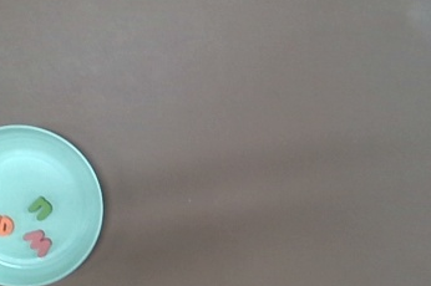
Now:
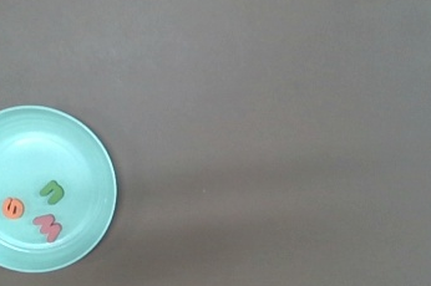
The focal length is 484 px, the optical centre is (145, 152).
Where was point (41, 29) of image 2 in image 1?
[22, 49]
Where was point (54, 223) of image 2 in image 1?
[44, 238]
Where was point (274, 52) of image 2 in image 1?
[252, 61]
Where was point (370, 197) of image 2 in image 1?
[353, 198]
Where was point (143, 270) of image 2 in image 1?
[134, 280]
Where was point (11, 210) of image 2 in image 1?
[1, 228]
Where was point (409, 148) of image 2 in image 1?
[389, 149]
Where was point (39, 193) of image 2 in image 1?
[28, 209]
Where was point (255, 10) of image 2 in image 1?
[232, 21]
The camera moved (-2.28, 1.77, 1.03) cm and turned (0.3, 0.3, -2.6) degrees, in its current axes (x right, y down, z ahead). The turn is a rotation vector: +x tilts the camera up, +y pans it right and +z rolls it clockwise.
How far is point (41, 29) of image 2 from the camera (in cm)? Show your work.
In image 1: (22, 49)
Lens distortion: small
With the camera's turn undone = (22, 49) rotated by (-0.3, -0.3, 2.6) degrees = (24, 46)
Parallax in x = 24 − 41 = -17 px
Pixels from centre = 24 − 145 = -121 px
Depth = (focal length × move right − pixels from centre × move ahead) / parallax = (484 × (-2.28) − (-121) × 1.03) / (-17) = (-1103.52 − (-124.63)) / (-17) = -978.89 / (-17) = 57.6 cm
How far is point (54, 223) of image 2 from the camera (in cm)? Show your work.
In image 1: (44, 238)
Lens distortion: small
With the camera's turn undone = (44, 238) rotated by (-0.3, -0.3, 2.6) degrees = (37, 236)
Parallax in x = 37 − 54 = -17 px
Pixels from centre = 37 − 145 = -108 px
Depth = (focal length × move right − pixels from centre × move ahead) / parallax = (484 × (-2.28) − (-108) × 1.03) / (-17) = (-1103.52 − (-111.24)) / (-17) = -992.28 / (-17) = 58.4 cm
